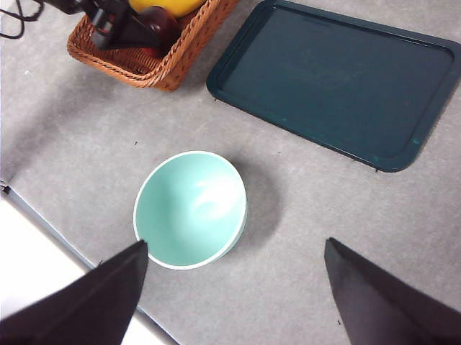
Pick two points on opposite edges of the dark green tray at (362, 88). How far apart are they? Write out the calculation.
Actual size: about 26.7 cm
Edges: (240, 30), (438, 114)
Size in the image = sqrt((438 - 240)^2 + (114 - 30)^2) = 215 px
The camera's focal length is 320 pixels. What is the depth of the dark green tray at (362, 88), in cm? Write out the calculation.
Depth = focal length * actual size / size in the image = 320 * 26.7 / 215 = 39.7 cm
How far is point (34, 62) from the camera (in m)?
0.572
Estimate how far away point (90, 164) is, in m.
0.449
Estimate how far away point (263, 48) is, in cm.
42.8
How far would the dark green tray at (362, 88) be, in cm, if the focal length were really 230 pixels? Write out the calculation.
Depth = focal length * actual size / size in the image = 230 * 26.7 / 215 = 28.6 cm
